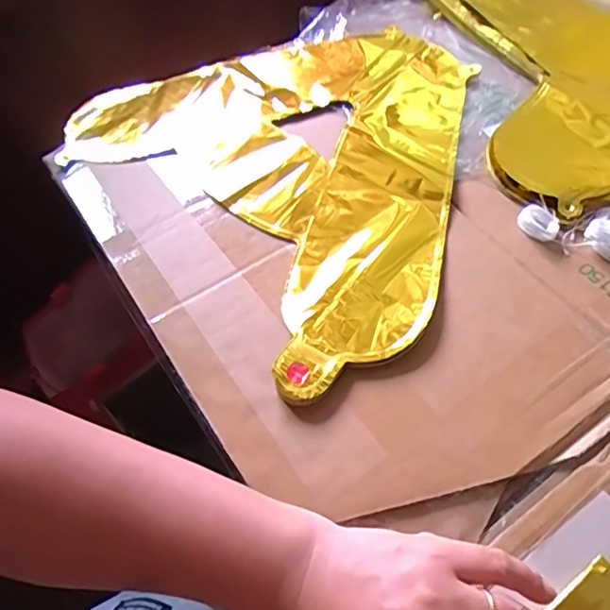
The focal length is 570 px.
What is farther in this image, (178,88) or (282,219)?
(178,88)

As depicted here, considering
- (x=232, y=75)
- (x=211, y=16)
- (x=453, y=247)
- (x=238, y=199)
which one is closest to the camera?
(x=453, y=247)

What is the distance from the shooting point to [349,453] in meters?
0.348

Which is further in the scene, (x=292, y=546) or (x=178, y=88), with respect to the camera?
(x=178, y=88)

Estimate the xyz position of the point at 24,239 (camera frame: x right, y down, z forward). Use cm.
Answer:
(-36.5, -8.5, 73.7)

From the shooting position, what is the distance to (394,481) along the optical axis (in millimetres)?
338

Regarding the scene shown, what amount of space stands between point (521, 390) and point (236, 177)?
0.944 feet

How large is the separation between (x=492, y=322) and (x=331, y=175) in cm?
18.7

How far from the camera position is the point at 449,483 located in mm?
333

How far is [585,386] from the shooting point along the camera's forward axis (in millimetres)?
364

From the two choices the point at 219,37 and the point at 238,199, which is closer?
the point at 238,199

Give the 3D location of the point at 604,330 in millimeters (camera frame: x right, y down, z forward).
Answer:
(205, 17, 389)

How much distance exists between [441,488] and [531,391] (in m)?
0.090

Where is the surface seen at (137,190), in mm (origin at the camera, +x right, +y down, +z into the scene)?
(-148, -101, 501)

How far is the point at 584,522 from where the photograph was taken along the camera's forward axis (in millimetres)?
316

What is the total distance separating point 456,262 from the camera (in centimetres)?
42.6

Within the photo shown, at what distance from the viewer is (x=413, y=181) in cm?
47.4

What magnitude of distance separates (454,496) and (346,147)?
30.6 cm

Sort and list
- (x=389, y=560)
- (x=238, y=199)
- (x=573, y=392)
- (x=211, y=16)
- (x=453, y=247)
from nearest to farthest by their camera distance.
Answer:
1. (x=389, y=560)
2. (x=573, y=392)
3. (x=453, y=247)
4. (x=238, y=199)
5. (x=211, y=16)

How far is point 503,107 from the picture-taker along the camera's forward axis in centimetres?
53.2

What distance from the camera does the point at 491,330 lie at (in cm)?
39.1

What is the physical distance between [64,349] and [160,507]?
801mm

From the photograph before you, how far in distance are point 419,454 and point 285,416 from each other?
0.087 metres
